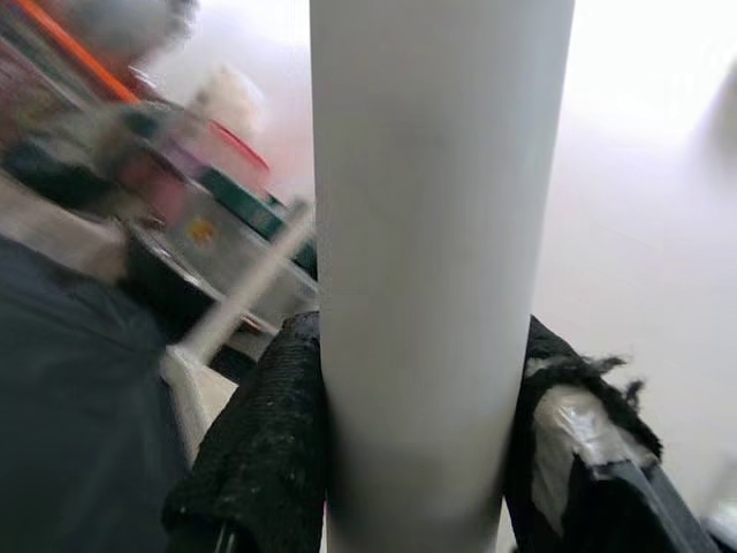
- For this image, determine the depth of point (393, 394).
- 0.061 metres
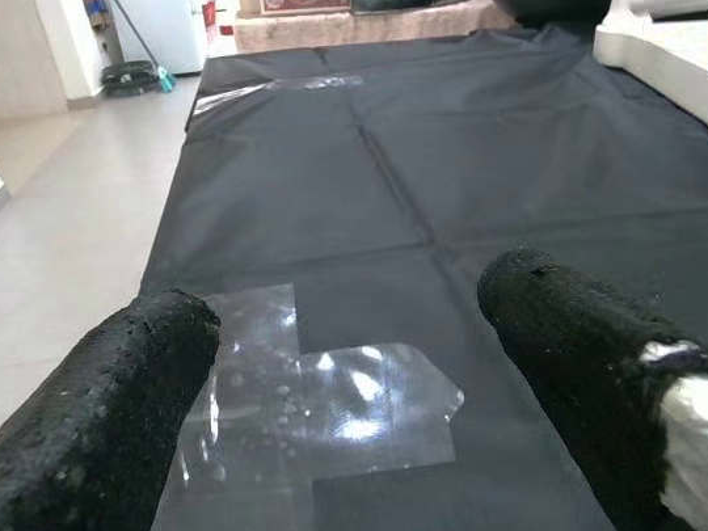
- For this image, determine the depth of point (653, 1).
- 0.526 metres
